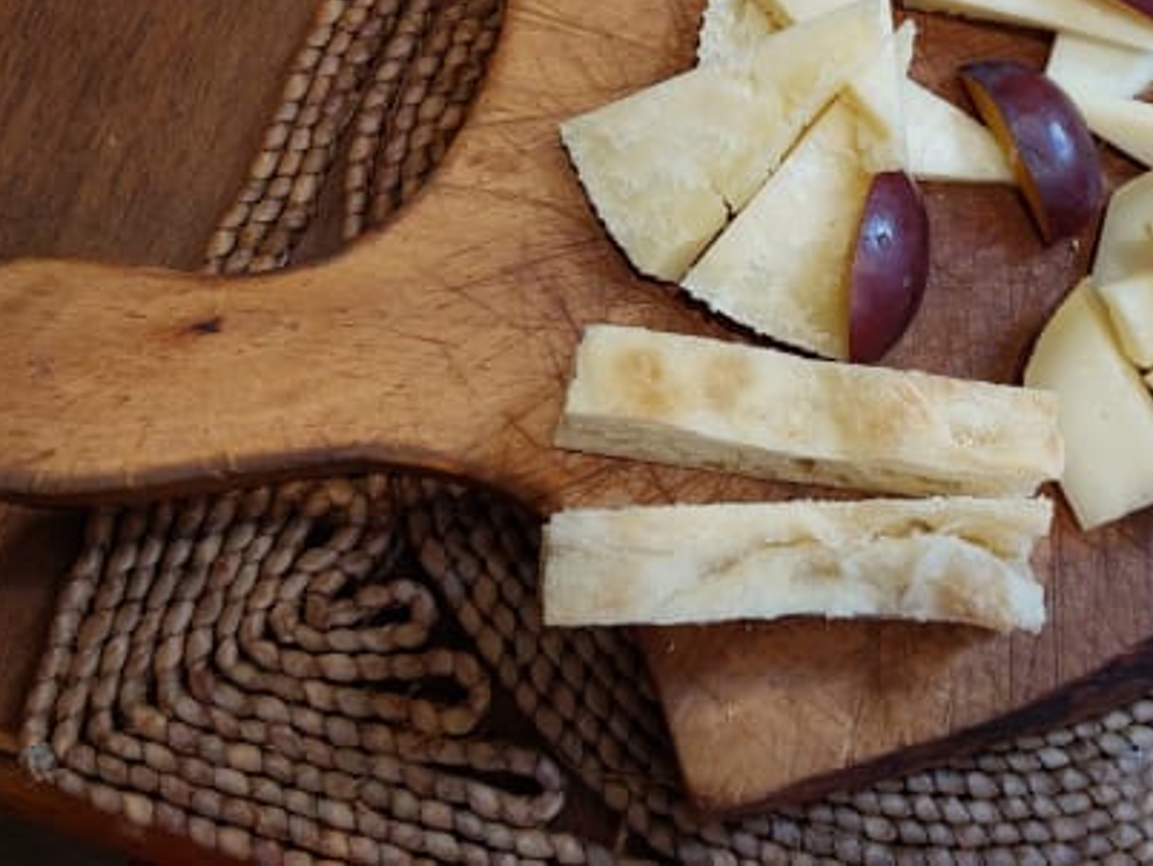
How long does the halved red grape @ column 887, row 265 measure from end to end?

3.3 centimeters.

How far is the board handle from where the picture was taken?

38.4 centimeters.

